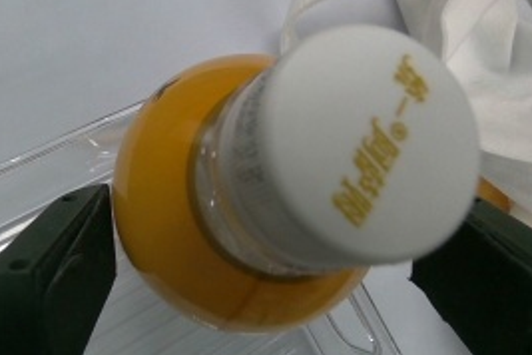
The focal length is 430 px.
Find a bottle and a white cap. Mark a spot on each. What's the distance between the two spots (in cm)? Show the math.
Bottle: at (295, 178), depth ~ 4.7 cm
White cap: at (349, 142), depth ~ 4.8 cm
Gap in the image plane ~ 0.7 cm
Depth gap = 4.8 - 4.7 = 0.1 cm
Total distance = sqrt(gap in the image plane**2 + depth gap**2) = sqrt(0.7**2 + 0.1**2) = 0.7 cm
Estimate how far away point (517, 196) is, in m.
0.209
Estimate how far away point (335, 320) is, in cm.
23.2
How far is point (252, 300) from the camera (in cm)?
9.4
